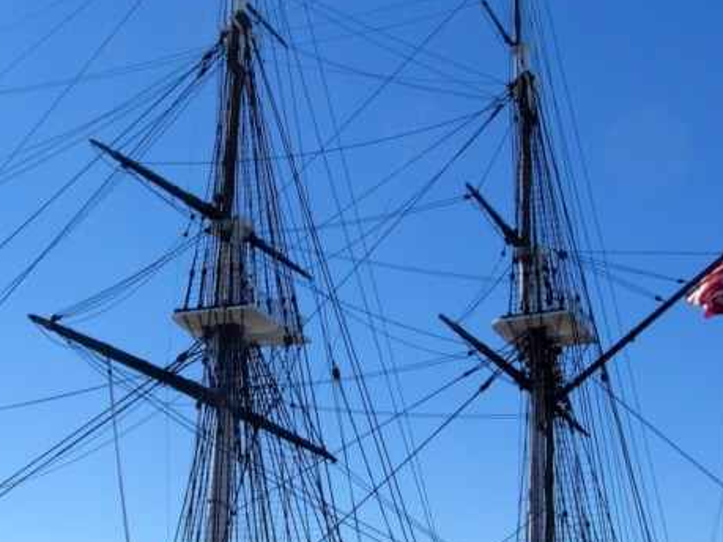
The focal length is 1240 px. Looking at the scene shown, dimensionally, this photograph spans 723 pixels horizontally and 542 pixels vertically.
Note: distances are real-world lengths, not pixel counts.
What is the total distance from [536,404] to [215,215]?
1312 centimetres

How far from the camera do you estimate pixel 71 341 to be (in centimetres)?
3255

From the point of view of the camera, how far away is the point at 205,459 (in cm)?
3302

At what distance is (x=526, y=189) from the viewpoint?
150 ft

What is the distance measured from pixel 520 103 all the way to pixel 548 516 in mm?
15604

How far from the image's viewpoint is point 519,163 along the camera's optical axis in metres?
46.3

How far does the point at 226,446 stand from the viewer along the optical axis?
32.1m

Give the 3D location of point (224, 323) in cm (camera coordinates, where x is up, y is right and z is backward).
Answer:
(-146, -381, -3420)

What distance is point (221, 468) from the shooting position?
31.9 m

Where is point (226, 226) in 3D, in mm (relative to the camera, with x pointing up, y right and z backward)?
(1291, -3894, -35435)

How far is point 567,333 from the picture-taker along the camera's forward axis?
42924mm

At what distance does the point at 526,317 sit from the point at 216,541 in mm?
15636

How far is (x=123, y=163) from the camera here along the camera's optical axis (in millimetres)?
33786

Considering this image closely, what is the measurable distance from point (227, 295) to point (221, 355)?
69.7 inches

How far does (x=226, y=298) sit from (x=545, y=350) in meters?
12.9

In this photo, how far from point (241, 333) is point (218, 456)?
388 cm

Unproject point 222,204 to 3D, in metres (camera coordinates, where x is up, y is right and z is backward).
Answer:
(1.93, -4.01, -35.65)

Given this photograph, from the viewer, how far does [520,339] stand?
42.7m
